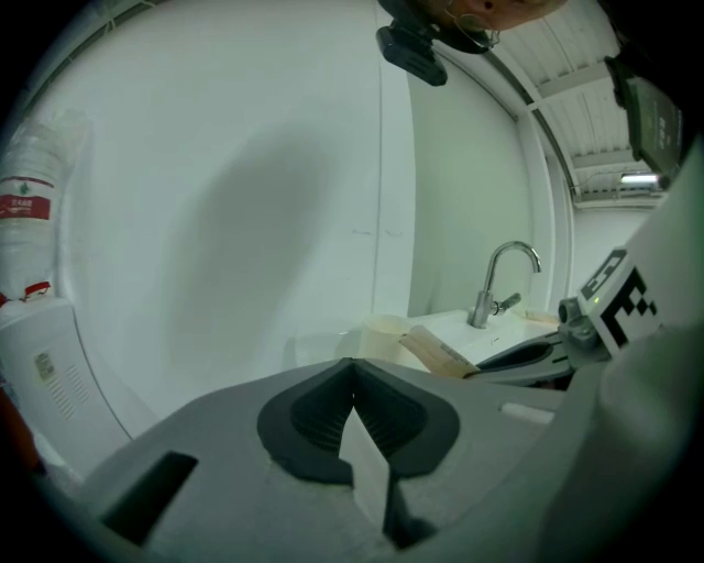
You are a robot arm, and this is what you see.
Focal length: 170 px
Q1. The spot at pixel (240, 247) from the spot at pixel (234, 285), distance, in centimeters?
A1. 6.7 cm.

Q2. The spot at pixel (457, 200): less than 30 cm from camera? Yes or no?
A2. No.

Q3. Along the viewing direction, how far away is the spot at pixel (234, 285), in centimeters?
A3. 25.9 cm.

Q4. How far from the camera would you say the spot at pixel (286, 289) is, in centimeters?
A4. 28.9 cm.

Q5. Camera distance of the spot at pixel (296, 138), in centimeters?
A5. 25.1 cm.

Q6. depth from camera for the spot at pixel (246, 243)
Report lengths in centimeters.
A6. 25.7 cm.

